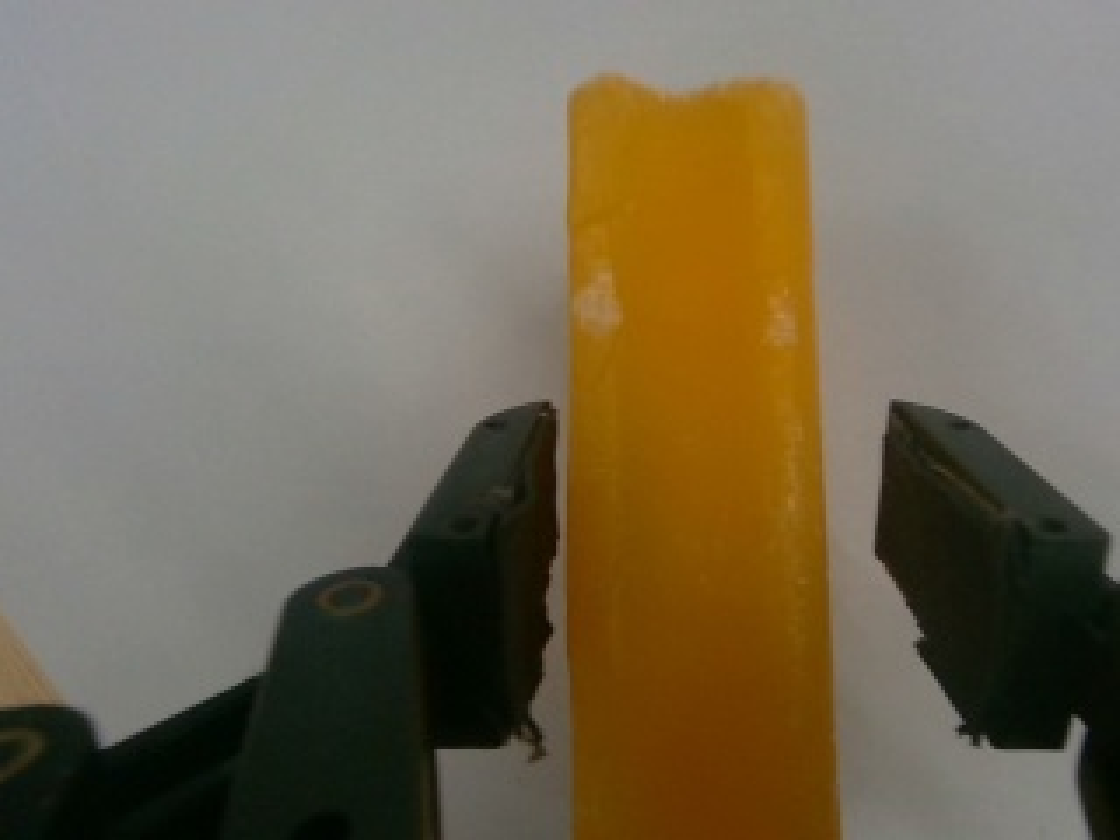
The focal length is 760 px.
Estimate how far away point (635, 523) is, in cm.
8.2
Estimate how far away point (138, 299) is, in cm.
15.5
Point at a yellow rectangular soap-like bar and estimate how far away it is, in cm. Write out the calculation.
Position in the image: (701, 659)
Edges: (573, 463), (822, 454)
Size in the image = sqrt((822 - 573)**2 + (463 - 454)**2) = 249 px
Actual size ~ 2.8 cm
Distance = focal length * actual size / size in the image = 760 * 2.8 / 249 = 8.5 cm
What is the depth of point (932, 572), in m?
0.087
